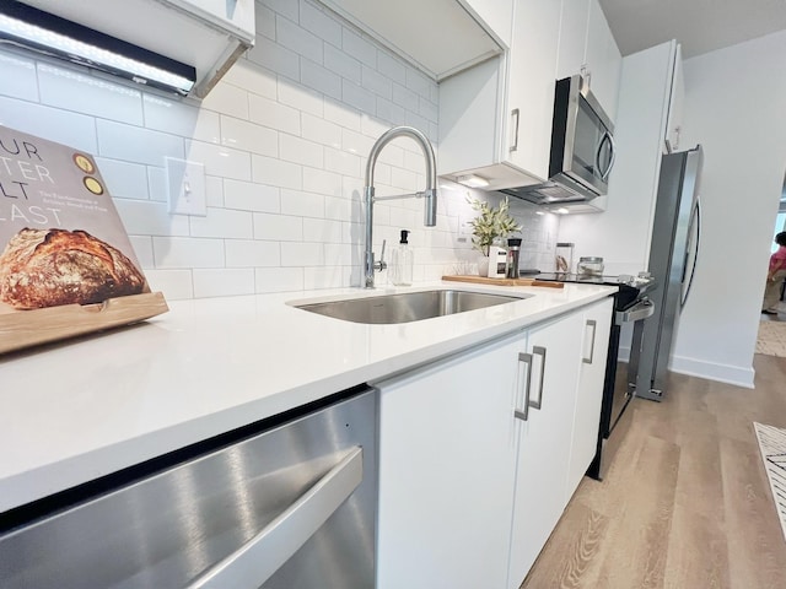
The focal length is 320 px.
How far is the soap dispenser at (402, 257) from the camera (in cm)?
129.9
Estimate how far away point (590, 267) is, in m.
1.995
